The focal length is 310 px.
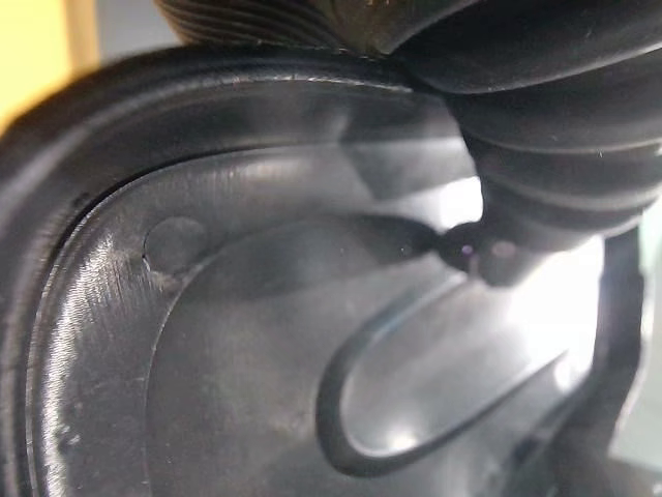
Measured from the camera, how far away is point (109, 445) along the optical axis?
6.8cm

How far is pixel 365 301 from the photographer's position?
4.00 inches

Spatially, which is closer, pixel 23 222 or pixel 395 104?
pixel 23 222

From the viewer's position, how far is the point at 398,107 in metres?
0.078

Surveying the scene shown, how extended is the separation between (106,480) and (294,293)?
0.058 metres

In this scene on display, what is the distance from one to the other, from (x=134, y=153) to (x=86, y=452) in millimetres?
64

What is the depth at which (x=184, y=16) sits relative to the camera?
3.84 inches

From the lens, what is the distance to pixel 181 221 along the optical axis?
7.1 cm

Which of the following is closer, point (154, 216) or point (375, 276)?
point (154, 216)

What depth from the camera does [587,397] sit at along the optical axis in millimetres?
187

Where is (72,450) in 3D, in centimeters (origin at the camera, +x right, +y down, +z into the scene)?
(-5.6, 4.0, 6.4)

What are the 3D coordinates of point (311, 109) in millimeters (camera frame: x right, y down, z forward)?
(-7, -34, 71)

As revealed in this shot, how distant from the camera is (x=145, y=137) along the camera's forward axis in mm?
61

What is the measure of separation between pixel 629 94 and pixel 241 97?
0.219 ft

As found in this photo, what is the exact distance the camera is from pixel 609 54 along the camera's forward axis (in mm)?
40

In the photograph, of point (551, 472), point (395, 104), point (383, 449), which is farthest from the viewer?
point (551, 472)

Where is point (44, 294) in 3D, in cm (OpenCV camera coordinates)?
(-5.8, 0.7, 6.1)

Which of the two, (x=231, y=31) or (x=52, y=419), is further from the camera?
(x=231, y=31)

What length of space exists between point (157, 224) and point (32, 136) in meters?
0.025

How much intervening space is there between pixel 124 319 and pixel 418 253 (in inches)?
3.35

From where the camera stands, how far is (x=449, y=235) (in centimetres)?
10.7

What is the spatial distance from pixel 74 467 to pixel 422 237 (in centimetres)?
10.6

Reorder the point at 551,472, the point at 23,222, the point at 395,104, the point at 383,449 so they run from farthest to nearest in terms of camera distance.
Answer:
the point at 551,472, the point at 383,449, the point at 395,104, the point at 23,222
